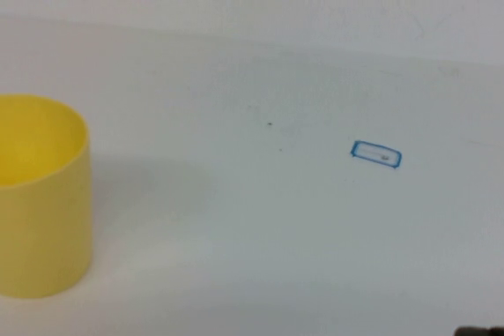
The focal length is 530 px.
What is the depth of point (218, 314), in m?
0.295
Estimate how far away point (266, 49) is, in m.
0.529
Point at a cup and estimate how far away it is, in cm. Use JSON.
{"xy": [39, 198], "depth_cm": 23.8}
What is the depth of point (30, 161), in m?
0.298
